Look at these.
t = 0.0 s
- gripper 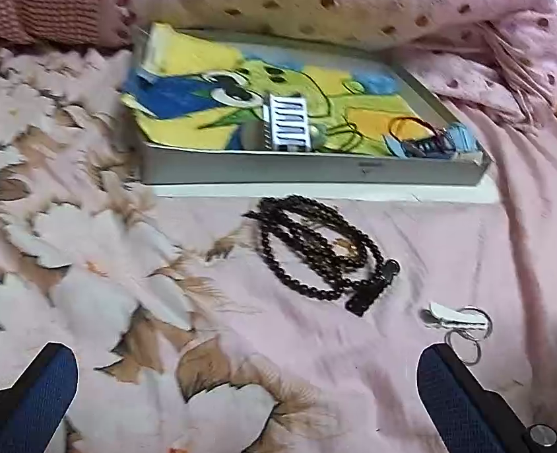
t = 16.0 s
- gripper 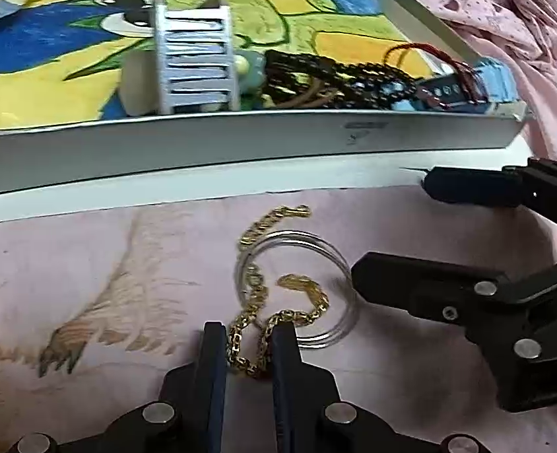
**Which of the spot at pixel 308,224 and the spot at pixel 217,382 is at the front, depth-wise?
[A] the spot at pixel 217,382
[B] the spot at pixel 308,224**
[A]

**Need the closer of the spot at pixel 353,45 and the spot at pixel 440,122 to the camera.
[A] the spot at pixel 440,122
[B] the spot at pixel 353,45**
[A]

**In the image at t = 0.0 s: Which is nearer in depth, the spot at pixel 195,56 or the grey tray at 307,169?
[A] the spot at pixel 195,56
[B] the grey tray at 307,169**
[B]

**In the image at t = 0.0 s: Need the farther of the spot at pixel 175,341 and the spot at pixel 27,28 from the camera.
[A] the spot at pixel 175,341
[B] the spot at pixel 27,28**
[B]

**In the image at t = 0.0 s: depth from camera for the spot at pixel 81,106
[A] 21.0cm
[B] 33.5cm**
[B]

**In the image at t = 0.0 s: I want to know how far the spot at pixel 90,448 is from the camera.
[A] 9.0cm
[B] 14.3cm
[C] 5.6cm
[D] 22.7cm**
[B]

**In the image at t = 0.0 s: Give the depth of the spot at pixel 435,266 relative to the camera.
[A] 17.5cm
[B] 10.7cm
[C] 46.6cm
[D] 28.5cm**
[D]

